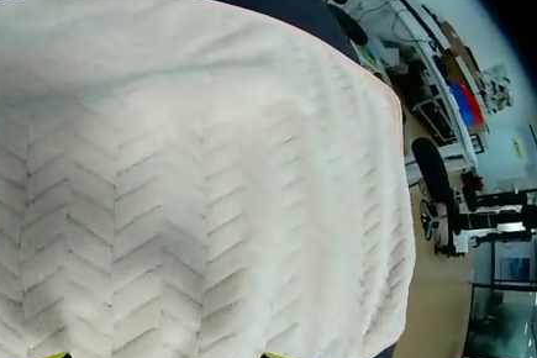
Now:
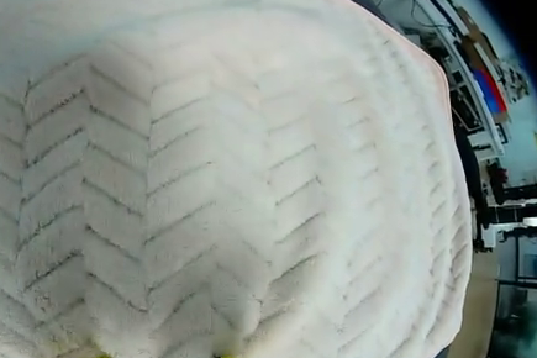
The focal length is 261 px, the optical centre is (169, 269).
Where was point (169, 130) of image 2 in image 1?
[131, 182]
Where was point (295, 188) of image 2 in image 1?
[225, 222]
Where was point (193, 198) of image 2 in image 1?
[146, 233]
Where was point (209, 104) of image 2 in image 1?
[162, 159]
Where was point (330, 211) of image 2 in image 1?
[255, 238]
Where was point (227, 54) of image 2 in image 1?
[181, 112]
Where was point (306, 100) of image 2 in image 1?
[243, 148]
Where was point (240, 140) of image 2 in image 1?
[183, 187]
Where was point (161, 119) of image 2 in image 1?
[125, 173]
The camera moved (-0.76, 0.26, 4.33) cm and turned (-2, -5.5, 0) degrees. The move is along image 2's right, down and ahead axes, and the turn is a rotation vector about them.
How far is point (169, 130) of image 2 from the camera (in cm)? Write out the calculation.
Match in image 1: (131, 182)
Lens distortion: too large to triangulate
Estimated depth ≈ 9.3 cm
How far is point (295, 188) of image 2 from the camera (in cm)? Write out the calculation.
Match in image 1: (225, 222)
Lens distortion: too large to triangulate
Estimated depth ≈ 9.9 cm
